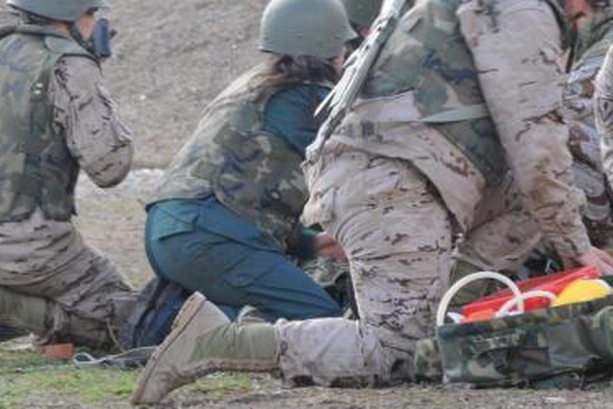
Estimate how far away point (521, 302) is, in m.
5.46
